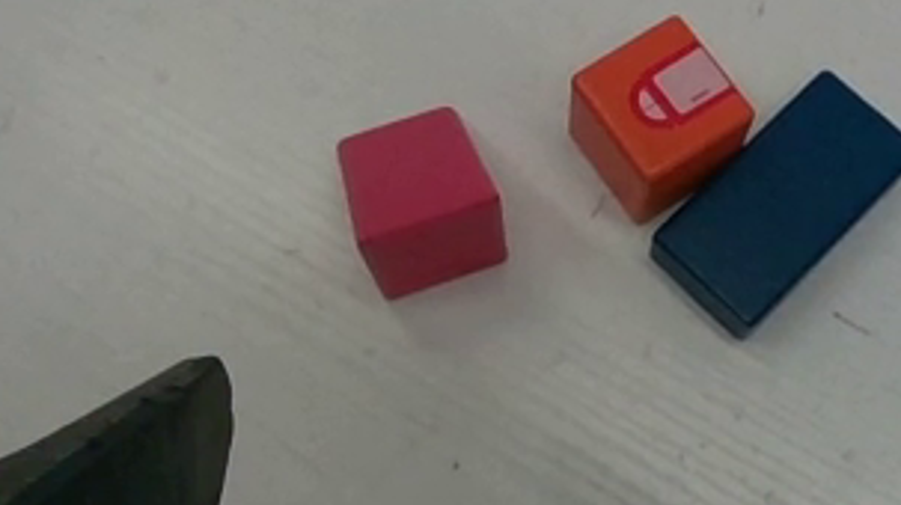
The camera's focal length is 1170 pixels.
The estimated width of the magenta cube at [420, 200] is 0.029m.
The z-distance from the camera to the orange-red cube at [661, 117] is 0.247m.
From where the picture was taken, the blue block is about 0.258m away.
